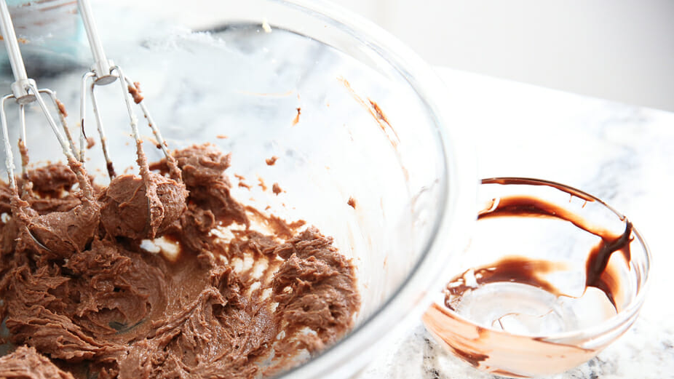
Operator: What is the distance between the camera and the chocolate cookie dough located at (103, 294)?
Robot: Approximately 351 millimeters.
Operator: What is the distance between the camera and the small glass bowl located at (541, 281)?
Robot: Approximately 348 millimeters.
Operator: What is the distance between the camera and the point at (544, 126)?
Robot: Approximately 418 millimeters.
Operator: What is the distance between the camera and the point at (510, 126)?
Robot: Approximately 420 millimeters.
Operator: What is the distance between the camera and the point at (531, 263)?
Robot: Approximately 348 millimeters.
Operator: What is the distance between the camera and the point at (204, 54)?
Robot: Approximately 365 millimeters.
